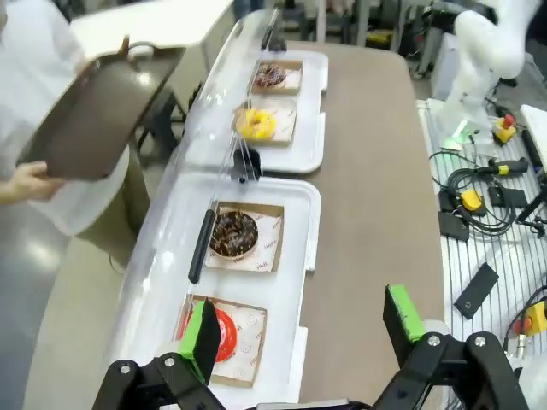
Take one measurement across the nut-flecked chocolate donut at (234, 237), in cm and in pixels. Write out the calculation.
Physical size ≈ 8.9 cm
Edge pixels: (229, 257), (241, 212)
Apparent size = √((241 − 229)² + (257 − 212)²) = 47 px
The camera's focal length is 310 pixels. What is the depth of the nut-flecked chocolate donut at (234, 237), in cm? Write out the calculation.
Distance from the camera = focal length × physical size / apparent size = 310 × 8.9 / 47 = 58.7 cm
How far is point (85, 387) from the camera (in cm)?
118.8
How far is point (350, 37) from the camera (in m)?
2.14
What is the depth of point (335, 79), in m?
0.83
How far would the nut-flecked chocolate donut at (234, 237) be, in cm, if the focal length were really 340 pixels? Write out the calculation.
Distance from the camera = focal length × physical size / apparent size = 340 × 8.9 / 47 = 64.4 cm
